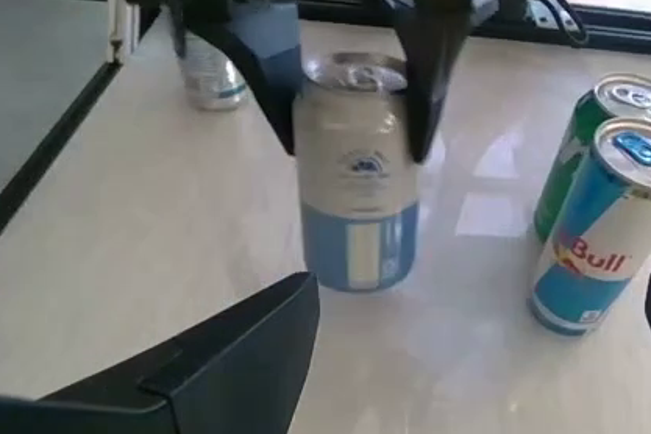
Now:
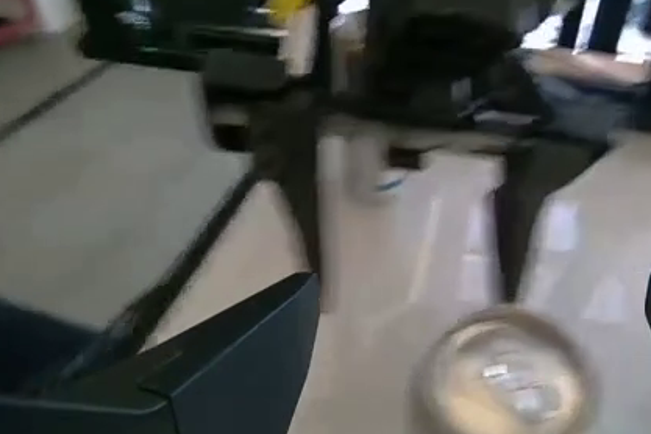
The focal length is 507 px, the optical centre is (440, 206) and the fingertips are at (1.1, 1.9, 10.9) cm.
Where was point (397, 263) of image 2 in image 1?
[249, 169]
